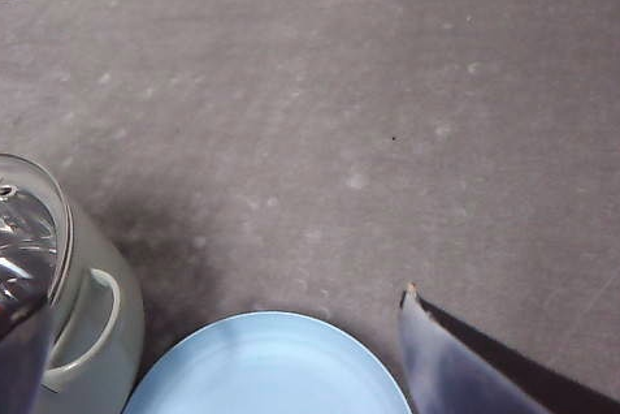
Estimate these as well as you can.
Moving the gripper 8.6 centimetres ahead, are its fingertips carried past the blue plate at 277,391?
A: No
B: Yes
A
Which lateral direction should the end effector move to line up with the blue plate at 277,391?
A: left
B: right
B
